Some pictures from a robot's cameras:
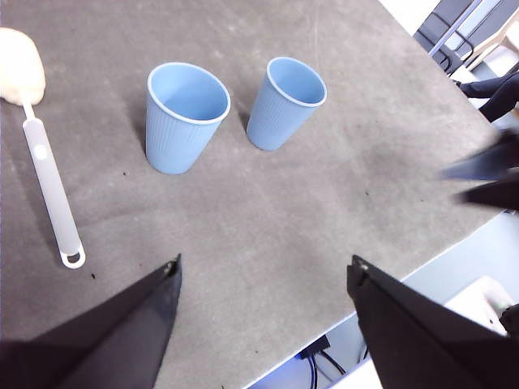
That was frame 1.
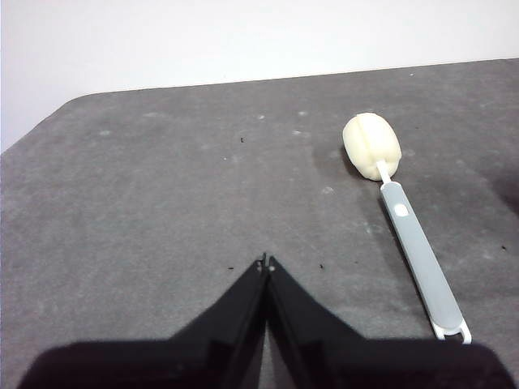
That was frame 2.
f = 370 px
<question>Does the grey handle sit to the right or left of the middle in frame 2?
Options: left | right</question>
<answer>right</answer>
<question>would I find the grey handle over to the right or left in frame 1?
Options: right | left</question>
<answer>left</answer>
